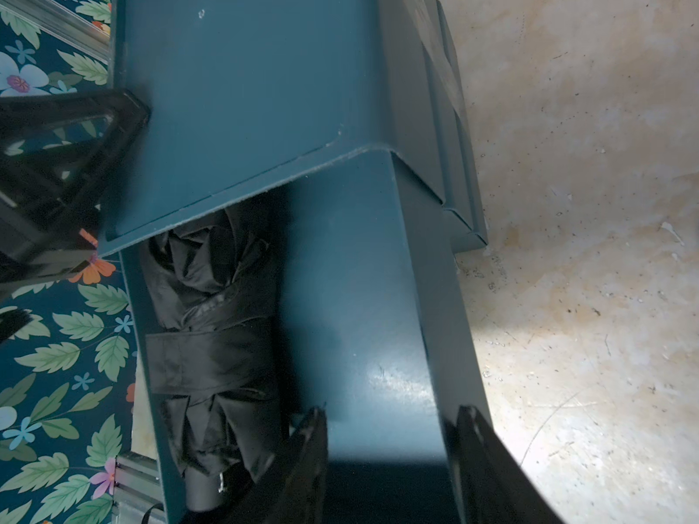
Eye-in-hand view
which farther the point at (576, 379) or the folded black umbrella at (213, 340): the point at (576, 379)
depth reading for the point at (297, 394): 17.3 centimetres
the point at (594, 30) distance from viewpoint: 23.7 centimetres
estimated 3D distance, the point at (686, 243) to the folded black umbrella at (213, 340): 32.7 centimetres
